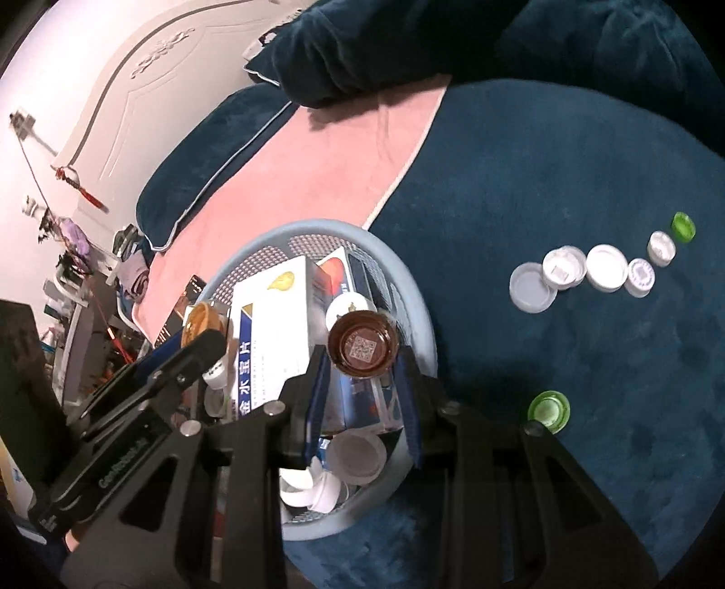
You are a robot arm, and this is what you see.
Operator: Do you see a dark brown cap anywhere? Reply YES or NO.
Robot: YES
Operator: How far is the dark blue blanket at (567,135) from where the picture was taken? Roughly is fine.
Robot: 23cm
